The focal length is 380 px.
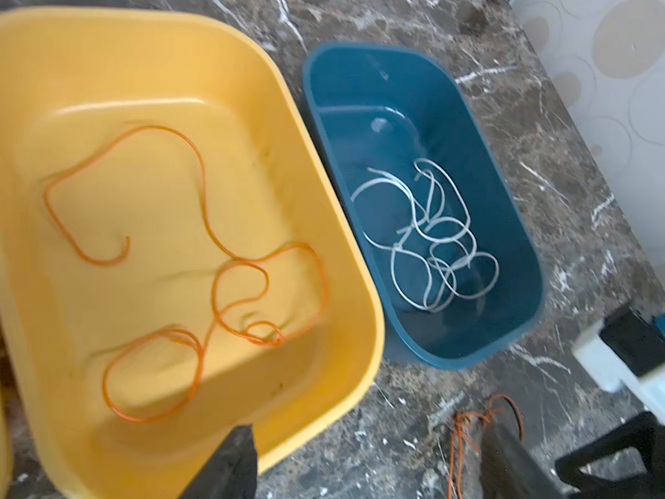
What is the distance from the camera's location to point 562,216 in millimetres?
449

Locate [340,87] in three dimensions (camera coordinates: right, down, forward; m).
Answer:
(0.008, -0.134, 0.331)

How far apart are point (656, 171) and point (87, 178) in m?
0.698

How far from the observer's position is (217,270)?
26.3cm

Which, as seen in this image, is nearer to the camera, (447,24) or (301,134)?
(301,134)

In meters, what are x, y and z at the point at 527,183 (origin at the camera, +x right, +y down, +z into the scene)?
(0.239, -0.077, 0.440)

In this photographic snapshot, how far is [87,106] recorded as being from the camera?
25.9cm

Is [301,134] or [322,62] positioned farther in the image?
[322,62]

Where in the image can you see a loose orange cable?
(207, 220)

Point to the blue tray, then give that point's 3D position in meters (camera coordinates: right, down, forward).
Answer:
(513, 223), at (0.156, -0.022, 0.312)

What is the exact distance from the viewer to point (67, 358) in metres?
0.211

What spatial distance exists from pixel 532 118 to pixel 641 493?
0.437m

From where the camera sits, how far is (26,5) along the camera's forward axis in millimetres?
276

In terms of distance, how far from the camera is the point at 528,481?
72 mm

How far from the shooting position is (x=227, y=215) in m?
0.277

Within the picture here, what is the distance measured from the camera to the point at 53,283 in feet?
0.733

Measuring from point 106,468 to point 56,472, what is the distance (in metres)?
0.036

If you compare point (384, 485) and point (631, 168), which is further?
point (631, 168)

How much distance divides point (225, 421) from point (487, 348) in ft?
0.559
